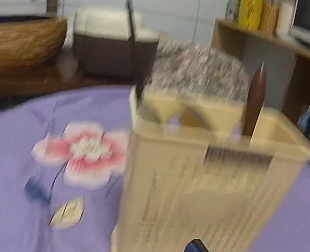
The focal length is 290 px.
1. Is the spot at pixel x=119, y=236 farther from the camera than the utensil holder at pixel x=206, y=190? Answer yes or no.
yes
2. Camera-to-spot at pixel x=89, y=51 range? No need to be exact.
The camera is 71 cm from the spot at pixel x=89, y=51.
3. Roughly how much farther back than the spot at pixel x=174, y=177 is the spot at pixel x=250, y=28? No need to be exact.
It's 93 cm farther away.
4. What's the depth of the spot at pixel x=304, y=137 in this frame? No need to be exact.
Its depth is about 82 cm.
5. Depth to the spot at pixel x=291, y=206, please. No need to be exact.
Its depth is about 40 cm.
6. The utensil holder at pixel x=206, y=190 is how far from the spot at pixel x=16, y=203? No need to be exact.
Close to 21 cm.
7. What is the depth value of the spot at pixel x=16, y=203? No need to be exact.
29 cm, roughly.
